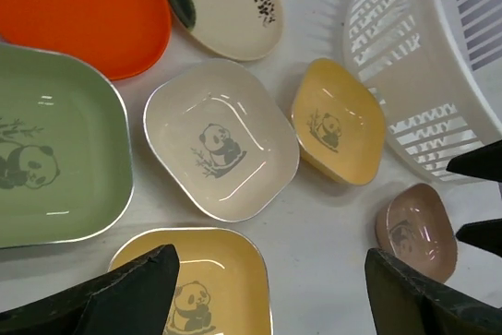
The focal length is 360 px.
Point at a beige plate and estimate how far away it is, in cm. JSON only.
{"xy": [221, 136], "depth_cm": 37.7}
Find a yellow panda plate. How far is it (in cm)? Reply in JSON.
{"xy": [338, 118], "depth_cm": 48.4}
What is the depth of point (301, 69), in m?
0.46
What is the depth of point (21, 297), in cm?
25.9
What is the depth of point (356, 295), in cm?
45.2
